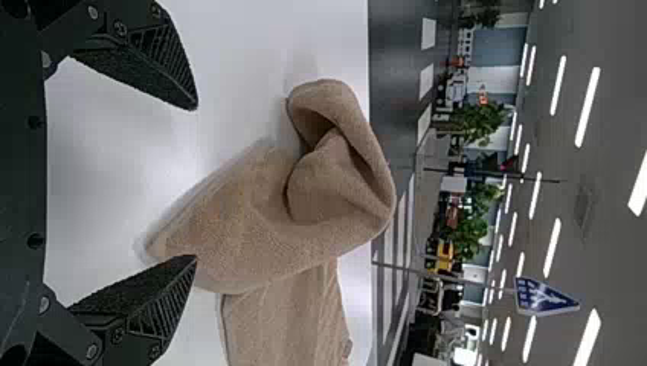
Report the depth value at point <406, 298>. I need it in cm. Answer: ~736.5 centimeters.
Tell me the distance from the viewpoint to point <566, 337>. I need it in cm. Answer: ~471.0 centimeters.
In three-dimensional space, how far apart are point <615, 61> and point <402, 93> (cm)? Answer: ~283.3 centimeters.
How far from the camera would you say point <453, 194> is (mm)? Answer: ~12179 millimeters.
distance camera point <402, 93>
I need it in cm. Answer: ~492.3 centimeters.
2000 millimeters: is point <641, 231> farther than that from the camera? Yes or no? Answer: Yes.
